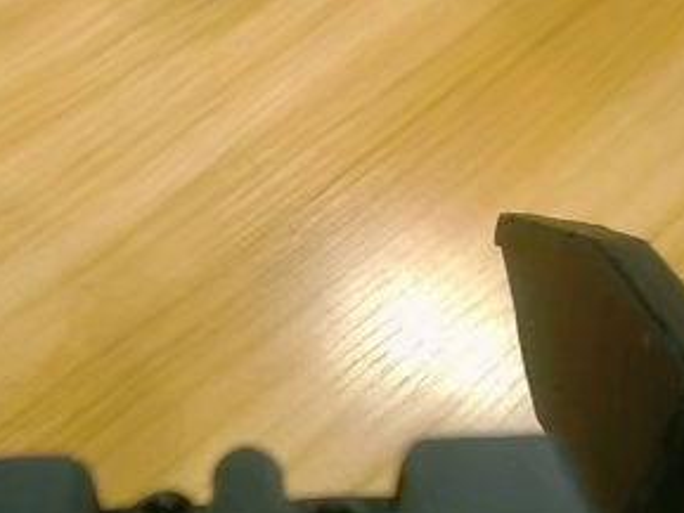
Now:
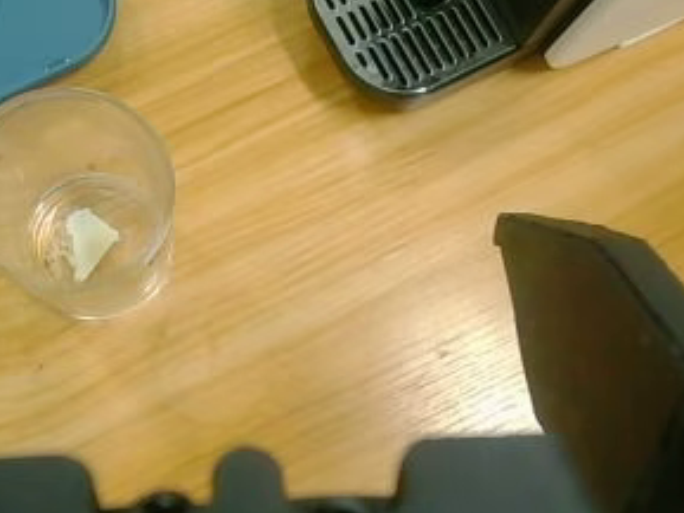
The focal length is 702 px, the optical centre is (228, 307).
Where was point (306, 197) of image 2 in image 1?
[77, 68]
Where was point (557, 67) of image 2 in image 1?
out of view
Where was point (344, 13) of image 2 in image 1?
out of view
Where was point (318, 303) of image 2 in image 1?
[118, 200]
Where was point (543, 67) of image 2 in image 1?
out of view
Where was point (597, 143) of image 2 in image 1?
out of view
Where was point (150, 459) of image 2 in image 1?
out of view
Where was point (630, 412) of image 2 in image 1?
on the gripper
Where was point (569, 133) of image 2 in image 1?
out of view
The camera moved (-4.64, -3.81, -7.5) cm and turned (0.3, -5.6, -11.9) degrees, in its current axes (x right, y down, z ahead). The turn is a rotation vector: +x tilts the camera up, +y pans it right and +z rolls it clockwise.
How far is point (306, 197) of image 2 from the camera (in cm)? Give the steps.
In image 1: (77, 68)
Lens distortion: small
Corrected for the turn = (77, 68) rotated by (-0.3, 5.6, 11.9) degrees = (198, 56)
Shift in y = 56 - 197 = -141 px
Pixels from centre = 56 - 307 = -251 px
Depth = (focal length * move down - pixels from centre * move ahead) / shift = (702 * (-3.81) - (-251) * (-7.5)) / (-141) = (-2674.62 - 1882.5) / (-141) = -4557.12 / (-141) = 32.3 cm
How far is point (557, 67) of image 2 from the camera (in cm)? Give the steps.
In image 1: out of view, so can't triangulate
Depth by eye ~ 33.2 cm
